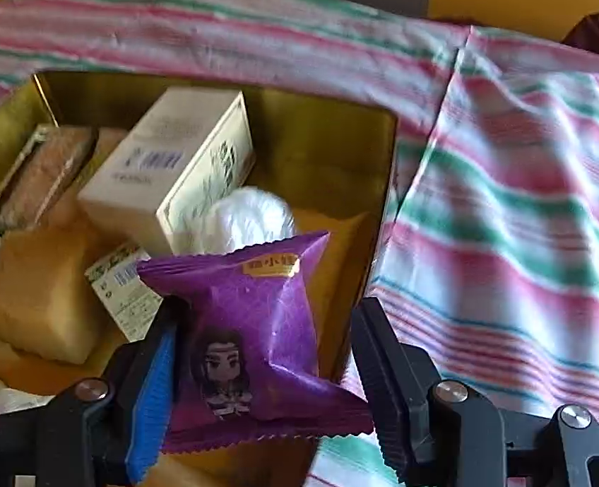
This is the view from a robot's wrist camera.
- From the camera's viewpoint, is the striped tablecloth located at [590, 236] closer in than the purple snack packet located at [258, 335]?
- No.
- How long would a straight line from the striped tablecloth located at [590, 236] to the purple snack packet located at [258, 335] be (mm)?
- 227 millimeters or so.
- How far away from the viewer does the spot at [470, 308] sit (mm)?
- Maybe 213 millimeters.
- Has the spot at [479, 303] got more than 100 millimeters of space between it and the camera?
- Yes.
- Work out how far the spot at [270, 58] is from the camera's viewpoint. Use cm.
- It's about 34.8 centimeters away.
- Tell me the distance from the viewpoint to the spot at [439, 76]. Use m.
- 0.329 meters.
